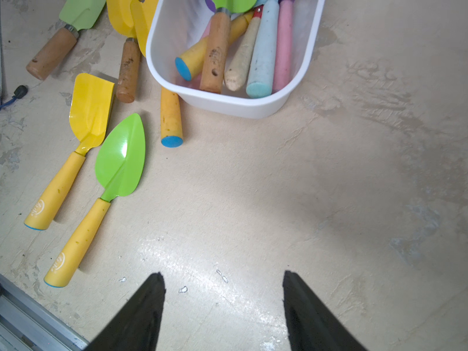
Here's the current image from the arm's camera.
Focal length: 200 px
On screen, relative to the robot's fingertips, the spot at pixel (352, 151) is higher.
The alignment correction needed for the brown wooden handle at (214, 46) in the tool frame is 1 cm left and 11 cm up.
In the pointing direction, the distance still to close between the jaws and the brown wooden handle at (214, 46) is 19 cm.
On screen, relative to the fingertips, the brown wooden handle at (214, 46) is higher.
